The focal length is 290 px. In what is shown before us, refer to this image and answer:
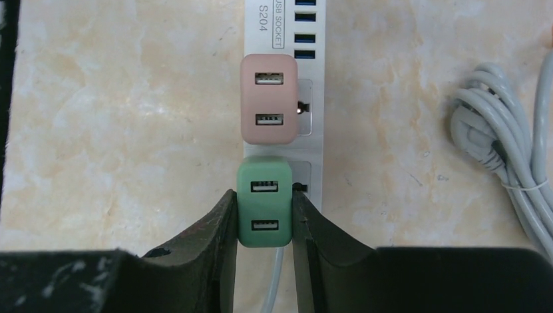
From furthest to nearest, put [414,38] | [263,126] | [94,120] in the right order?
[414,38]
[94,120]
[263,126]

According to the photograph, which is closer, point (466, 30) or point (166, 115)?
point (166, 115)

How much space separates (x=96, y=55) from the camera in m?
0.184

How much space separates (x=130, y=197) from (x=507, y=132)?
0.832 feet

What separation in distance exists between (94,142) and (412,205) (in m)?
0.237

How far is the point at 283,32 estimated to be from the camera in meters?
0.202

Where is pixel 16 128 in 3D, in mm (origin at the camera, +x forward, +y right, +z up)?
(180, -164, 18)

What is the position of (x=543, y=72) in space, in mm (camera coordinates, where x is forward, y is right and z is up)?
(199, 187, 58)

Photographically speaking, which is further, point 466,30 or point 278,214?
point 466,30

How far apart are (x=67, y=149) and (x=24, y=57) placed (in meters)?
0.061

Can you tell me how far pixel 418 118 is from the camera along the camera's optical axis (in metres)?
0.225

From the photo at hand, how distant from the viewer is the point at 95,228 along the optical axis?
19.2cm

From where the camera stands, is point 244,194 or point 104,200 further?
point 104,200

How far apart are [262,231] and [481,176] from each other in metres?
0.208

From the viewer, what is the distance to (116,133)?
19.0 cm

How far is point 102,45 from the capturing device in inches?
7.25

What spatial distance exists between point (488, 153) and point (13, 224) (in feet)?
1.080

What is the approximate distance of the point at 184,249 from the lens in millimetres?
76

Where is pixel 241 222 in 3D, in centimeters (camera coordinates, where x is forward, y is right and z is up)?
(13.0, -1.6, -3.0)

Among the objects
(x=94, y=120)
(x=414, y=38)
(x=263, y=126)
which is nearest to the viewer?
(x=263, y=126)

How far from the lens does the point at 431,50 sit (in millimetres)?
222

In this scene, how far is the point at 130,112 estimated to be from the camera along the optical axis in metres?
0.190

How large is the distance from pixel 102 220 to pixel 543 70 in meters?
0.322
